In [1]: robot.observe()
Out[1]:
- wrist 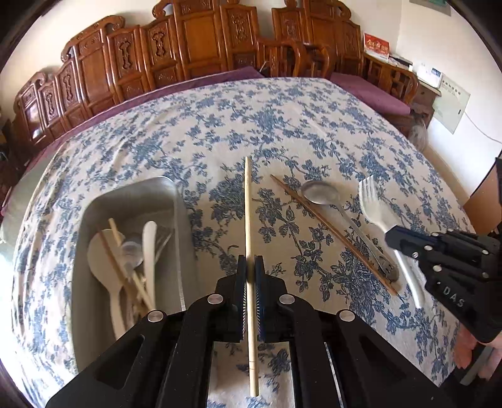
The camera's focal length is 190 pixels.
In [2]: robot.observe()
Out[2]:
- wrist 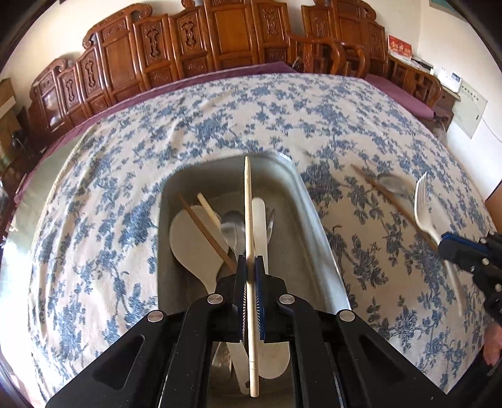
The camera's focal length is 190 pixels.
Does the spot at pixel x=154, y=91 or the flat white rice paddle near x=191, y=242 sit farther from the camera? The spot at pixel x=154, y=91
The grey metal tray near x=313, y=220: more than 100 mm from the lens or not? Yes
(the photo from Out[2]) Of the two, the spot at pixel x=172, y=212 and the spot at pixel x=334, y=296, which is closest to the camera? The spot at pixel x=334, y=296
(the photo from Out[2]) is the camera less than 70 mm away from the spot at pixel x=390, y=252 No
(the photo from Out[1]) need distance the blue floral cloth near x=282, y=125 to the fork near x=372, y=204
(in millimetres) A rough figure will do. 226 mm
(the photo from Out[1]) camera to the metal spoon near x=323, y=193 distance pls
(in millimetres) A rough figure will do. 224 mm
